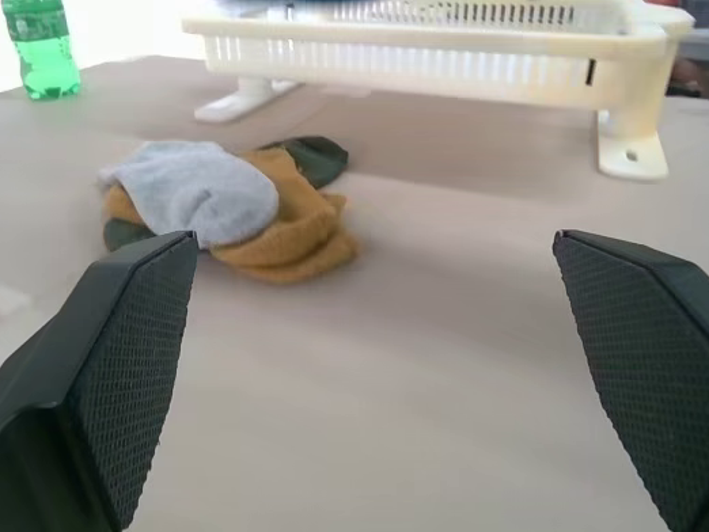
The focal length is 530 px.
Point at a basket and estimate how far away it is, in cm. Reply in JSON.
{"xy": [564, 49], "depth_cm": 35.7}
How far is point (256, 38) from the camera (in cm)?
45.7
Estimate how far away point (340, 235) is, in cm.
29.9
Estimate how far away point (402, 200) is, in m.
0.39
